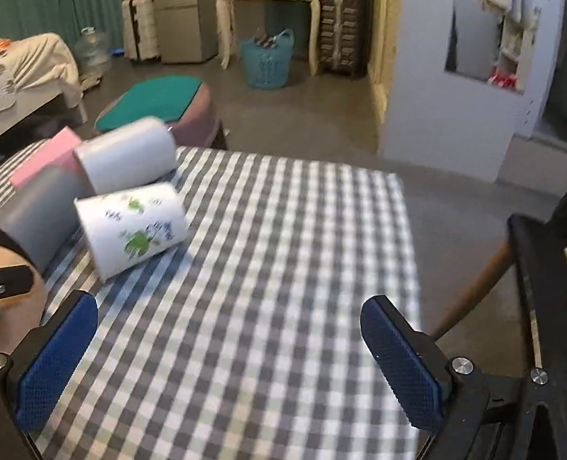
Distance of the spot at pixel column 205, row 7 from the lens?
~2083 mm
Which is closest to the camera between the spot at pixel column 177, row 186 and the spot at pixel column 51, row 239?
the spot at pixel column 51, row 239
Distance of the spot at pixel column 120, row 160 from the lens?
~278 mm
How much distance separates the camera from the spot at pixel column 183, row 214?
~245 mm
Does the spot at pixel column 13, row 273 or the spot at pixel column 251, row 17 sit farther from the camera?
the spot at pixel column 251, row 17
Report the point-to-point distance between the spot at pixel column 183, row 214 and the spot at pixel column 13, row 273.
~138 mm
